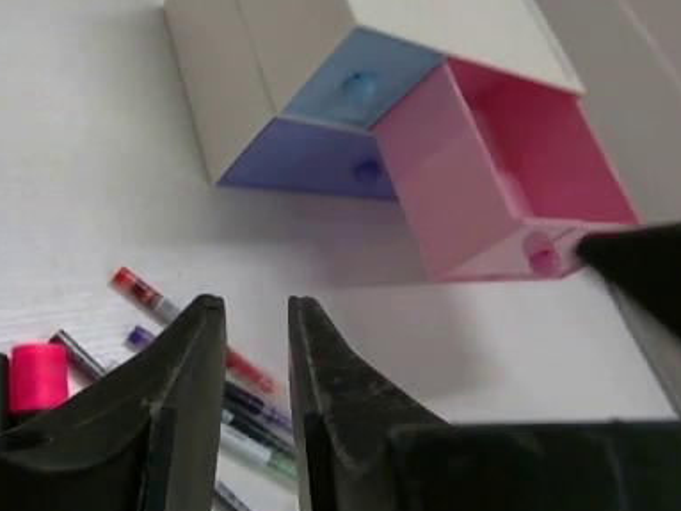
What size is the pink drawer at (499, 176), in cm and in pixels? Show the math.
Actual span ≈ 14.6 cm
Edges: (443, 65), (549, 276)
Apparent span = √((549 − 443)² + (276 − 65)²) = 236 px
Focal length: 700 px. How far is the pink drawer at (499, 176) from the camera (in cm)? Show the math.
Depth = focal length × actual span / apparent span = 700 × 14.6 / 236 = 43.3 cm
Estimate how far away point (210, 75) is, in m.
0.474
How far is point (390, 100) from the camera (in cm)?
43.3
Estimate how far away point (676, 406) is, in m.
0.696
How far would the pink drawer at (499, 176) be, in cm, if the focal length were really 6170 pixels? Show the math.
Depth = focal length × actual span / apparent span = 6170 × 14.6 / 236 = 381.7 cm
